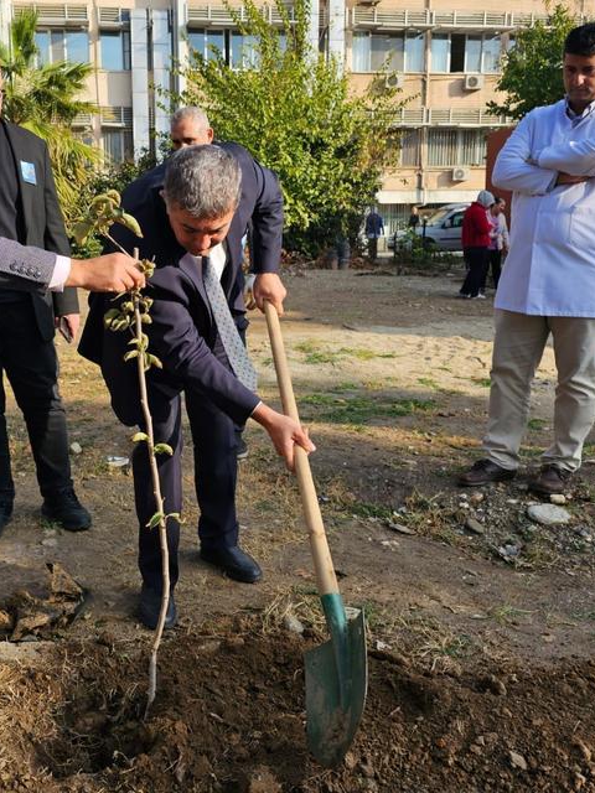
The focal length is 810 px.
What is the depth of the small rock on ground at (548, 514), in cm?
363.5
